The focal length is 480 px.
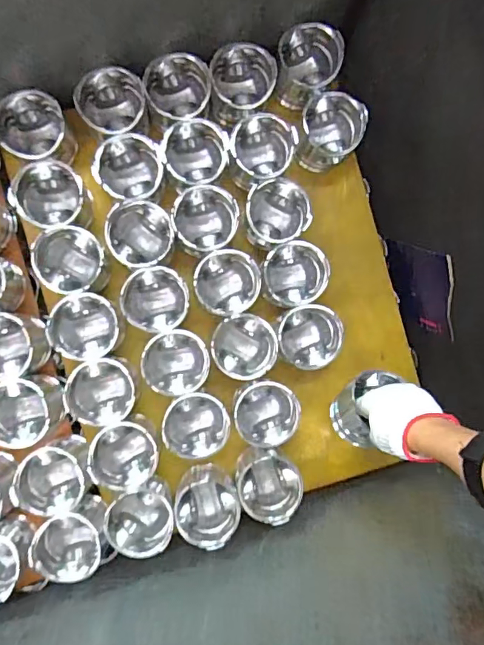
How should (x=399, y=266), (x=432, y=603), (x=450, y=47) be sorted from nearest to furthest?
(x=432, y=603)
(x=450, y=47)
(x=399, y=266)

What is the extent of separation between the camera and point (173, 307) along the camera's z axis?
0.703 m

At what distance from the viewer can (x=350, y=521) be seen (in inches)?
26.47

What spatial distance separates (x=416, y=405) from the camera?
0.544m

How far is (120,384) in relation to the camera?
28.16 inches

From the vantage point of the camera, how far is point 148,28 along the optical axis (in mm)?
633

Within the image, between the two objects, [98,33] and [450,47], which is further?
[98,33]

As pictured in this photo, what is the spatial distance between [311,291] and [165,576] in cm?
45.3

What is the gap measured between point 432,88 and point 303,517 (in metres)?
0.608

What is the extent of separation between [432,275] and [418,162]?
6.33 inches

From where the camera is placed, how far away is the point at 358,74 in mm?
688

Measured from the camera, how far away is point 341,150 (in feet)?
2.219

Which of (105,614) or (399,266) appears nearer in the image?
(105,614)

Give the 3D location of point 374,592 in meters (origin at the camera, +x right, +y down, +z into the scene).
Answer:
(0.143, 0.292, 0.515)

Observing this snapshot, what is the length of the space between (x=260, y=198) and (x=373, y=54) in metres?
0.242

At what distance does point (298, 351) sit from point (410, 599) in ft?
1.111

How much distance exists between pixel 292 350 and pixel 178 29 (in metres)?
0.475

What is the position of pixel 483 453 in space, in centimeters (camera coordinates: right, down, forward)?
(19.8, 10.8, 39.1)

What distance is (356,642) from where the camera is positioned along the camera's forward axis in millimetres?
454

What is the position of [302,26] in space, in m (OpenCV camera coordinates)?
(0.084, -0.412, 0.665)

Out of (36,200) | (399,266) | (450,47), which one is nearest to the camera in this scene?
(450,47)

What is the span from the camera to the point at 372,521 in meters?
0.656

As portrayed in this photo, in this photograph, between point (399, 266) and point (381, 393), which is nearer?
point (381, 393)
